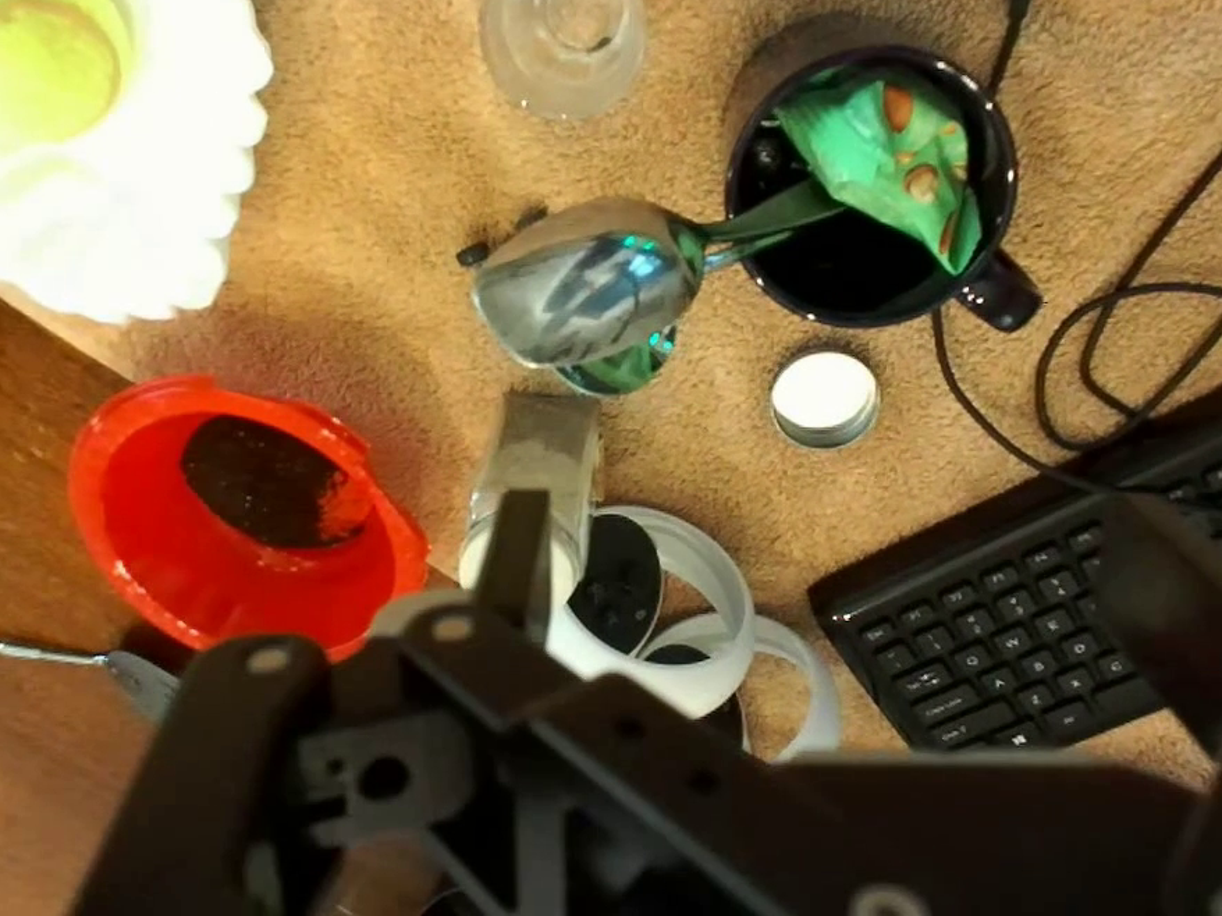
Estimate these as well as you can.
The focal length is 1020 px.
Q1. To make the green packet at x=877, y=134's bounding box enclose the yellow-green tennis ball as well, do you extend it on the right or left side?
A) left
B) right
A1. A

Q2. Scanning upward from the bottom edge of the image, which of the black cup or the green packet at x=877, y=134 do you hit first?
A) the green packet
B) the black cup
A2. B

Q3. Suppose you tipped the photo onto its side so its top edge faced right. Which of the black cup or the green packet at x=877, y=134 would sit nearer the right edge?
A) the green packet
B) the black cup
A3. A

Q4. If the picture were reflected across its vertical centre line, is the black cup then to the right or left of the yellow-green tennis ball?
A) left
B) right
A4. A

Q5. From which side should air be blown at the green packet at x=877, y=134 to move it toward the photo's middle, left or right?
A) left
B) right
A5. B

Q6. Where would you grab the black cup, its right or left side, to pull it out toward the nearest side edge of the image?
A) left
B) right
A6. B

